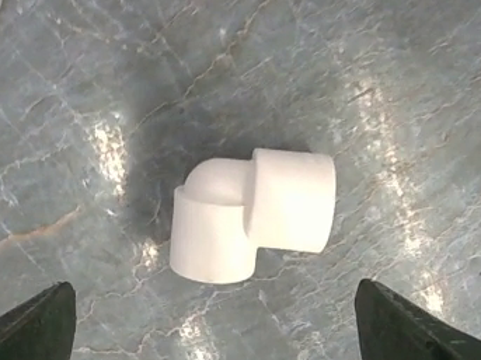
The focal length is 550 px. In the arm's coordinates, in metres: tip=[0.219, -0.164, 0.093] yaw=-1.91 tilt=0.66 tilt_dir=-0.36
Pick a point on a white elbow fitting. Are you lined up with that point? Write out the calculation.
White elbow fitting: at (271, 199)
Going straight down, the gripper lands at: (213, 247)
Gap right in the picture ≈ 0.019 m
Gap up in the picture ≈ 0.017 m
Picture right, in the arm's axes = (cos(yaw), sin(yaw)) = (cos(-1.91), sin(-1.91)) = (-0.333, -0.943)
Picture up, in the arm's axes = (-sin(yaw), cos(yaw)) = (0.943, -0.333)
Move = gap right × picture right + gap up × picture up = 0.019 × (-0.333, -0.943) + 0.017 × (0.943, -0.333) = (0.010, -0.024) m
Goal = tip + move = (0.219, -0.164) + (0.010, -0.024) = (0.229, -0.188) m
Length of the move = √(0.010² + (-0.024)²) = 0.026 m
Lined up (within 0.02 m)? 0.026 ≥ 0.02, so no
